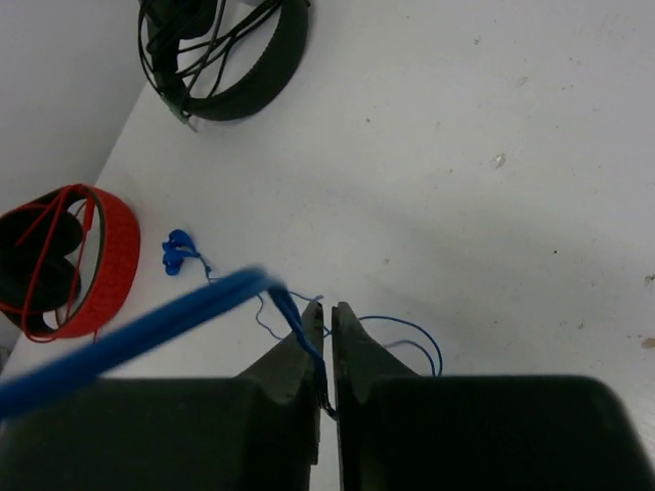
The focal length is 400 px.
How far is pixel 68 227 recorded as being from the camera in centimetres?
47.3

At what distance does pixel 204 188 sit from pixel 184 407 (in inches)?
14.25

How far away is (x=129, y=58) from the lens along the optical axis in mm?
565

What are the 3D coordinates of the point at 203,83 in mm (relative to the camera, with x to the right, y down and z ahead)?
(-130, -165, 401)

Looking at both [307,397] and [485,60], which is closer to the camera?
[307,397]

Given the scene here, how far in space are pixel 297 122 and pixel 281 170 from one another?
41mm

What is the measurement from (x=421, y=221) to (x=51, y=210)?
42.8 centimetres

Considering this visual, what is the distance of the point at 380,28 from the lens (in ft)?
0.956

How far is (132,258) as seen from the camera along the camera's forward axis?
405 mm

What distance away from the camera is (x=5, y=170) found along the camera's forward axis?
0.536m

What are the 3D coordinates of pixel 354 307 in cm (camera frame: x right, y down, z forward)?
(1.3, 3.6, 24.5)

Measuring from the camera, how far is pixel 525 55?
22.1 centimetres

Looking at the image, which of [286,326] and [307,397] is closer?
[307,397]

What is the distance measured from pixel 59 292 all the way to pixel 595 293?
50.3cm

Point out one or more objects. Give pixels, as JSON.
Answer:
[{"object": "thin blue cable", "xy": [304, 338]}]

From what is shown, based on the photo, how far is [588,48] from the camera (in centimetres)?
20.2

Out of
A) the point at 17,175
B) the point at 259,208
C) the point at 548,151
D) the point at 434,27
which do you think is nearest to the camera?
the point at 548,151

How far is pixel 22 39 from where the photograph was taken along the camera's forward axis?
487mm
